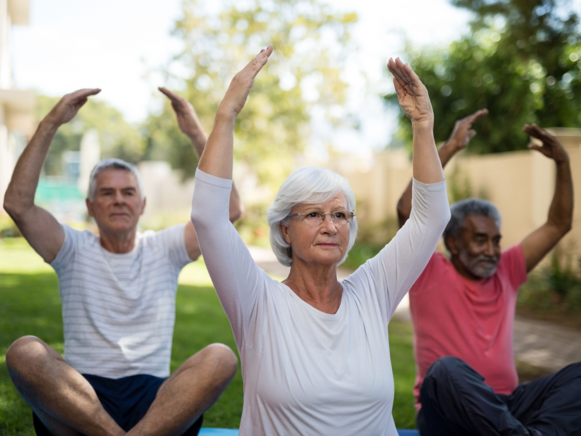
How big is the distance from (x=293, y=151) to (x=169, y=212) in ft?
20.2

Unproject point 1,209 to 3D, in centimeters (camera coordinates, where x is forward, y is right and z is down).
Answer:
(1395, -681, -20)

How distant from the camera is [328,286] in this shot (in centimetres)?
219

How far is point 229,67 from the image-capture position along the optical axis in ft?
60.5

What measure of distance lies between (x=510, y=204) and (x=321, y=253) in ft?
29.7

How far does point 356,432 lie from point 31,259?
10.7m

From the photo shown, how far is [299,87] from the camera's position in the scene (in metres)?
18.9

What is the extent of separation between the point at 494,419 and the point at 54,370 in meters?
1.84

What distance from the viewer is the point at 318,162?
2257cm

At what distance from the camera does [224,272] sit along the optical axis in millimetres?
1857

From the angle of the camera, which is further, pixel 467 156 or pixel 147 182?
pixel 147 182

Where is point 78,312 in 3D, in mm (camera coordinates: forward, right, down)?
(2771, -990, 443)

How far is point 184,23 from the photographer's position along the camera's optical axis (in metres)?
18.6

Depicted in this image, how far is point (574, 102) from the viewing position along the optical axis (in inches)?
476

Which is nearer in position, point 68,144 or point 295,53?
point 295,53

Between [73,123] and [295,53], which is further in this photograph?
[73,123]

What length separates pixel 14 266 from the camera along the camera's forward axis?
33.2 feet

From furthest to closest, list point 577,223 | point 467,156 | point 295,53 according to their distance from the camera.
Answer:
1. point 295,53
2. point 467,156
3. point 577,223

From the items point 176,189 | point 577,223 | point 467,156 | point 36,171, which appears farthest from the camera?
point 176,189

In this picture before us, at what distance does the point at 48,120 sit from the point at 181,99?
66cm

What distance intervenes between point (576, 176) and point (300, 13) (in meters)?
12.0

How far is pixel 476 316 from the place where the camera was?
2.97 meters

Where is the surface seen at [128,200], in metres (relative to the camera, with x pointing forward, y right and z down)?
(3.04, -0.83, -0.09)
